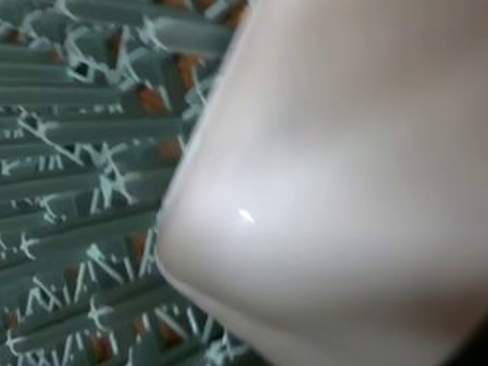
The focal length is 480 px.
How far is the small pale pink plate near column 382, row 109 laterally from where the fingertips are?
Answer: 3.2 centimeters right
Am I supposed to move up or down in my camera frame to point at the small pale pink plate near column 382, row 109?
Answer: up
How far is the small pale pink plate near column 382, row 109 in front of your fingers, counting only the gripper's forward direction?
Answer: 0.8 centimeters
